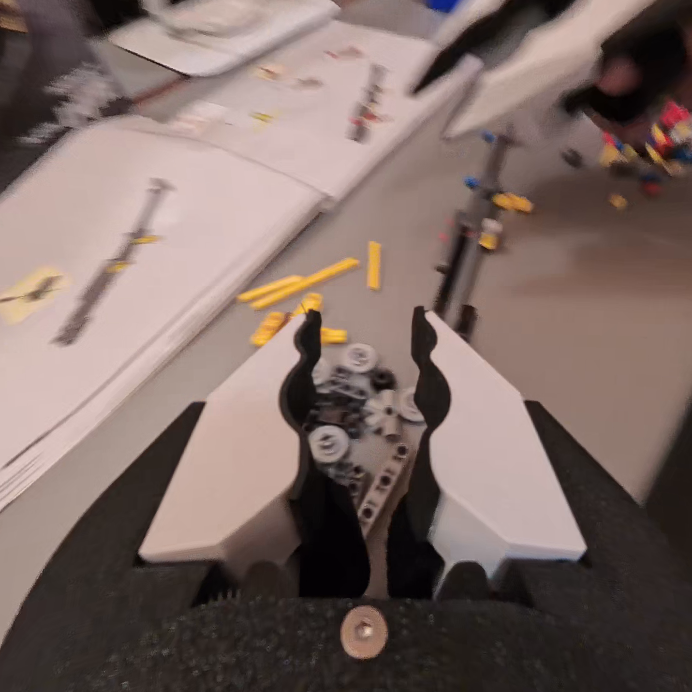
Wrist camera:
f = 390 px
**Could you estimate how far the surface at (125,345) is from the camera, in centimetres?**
The depth is 23.5 centimetres.

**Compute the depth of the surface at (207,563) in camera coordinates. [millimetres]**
That's 62 millimetres.

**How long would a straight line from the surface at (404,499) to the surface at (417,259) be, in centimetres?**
It's about 15.2 centimetres.

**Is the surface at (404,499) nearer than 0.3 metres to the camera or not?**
Yes.

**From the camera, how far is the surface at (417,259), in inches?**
It's about 10.0 inches away.

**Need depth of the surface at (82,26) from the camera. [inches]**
Roughly 13.4 inches from the viewpoint.

